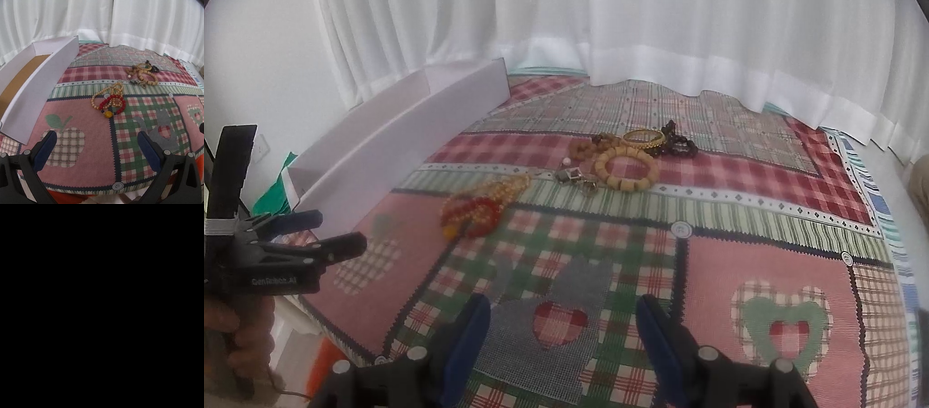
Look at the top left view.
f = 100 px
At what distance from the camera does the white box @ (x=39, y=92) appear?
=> About 21.7 centimeters.
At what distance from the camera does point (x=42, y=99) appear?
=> About 23.4 centimeters.
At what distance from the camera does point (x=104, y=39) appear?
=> About 52.1 centimeters.
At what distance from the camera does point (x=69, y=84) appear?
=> About 30.1 centimeters.
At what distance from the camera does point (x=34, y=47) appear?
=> About 40.7 centimeters.
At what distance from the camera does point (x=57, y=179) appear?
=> About 13.4 centimeters.
